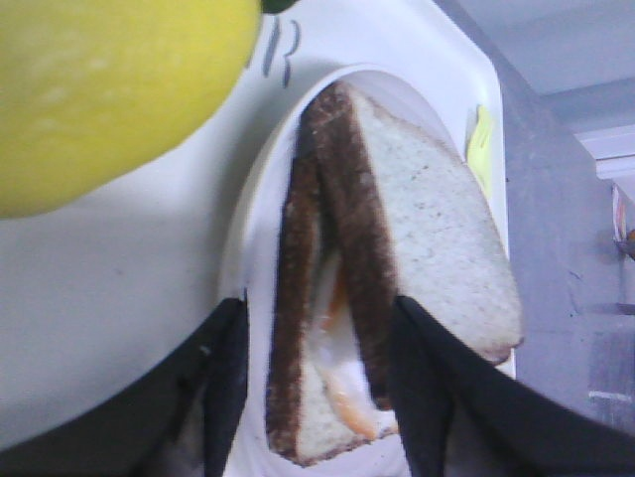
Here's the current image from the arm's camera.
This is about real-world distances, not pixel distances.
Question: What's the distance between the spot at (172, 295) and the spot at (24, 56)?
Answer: 9.5 centimeters

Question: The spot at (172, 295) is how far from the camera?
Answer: 15.5 centimeters

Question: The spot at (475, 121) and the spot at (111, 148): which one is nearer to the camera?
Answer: The spot at (111, 148)

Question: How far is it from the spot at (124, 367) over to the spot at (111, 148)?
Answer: 7.6 centimeters

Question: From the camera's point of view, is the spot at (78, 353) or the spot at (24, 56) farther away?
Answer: The spot at (78, 353)

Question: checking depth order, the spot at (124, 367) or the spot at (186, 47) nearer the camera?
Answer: The spot at (186, 47)

